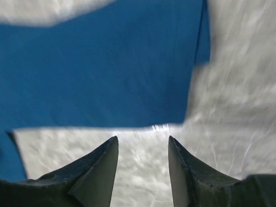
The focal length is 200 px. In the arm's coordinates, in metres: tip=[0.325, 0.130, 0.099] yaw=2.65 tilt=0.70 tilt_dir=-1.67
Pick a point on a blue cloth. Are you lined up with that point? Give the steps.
Blue cloth: at (96, 65)
Spot straight below the gripper: (165, 119)
Gap right in the image ≈ -0.081 m
Gap up in the image ≈ 0.060 m
Image right, in the arm's axes = (cos(yaw), sin(yaw)) = (cos(2.65), sin(2.65)) = (-0.882, 0.472)
Image up, in the arm's axes = (-sin(yaw), cos(yaw)) = (-0.472, -0.882)
Move = gap right × image right + gap up × image up = -0.081 × (-0.882, 0.472) + 0.060 × (-0.472, -0.882) = (0.043, -0.091) m
New position = tip + move = (0.325, 0.130) + (0.043, -0.091) = (0.368, 0.039) m
Distance to move = √(0.043² + (-0.091)²) = 0.101 m
Lined up (within 0.02 m)? 0.101 ≥ 0.02, so no
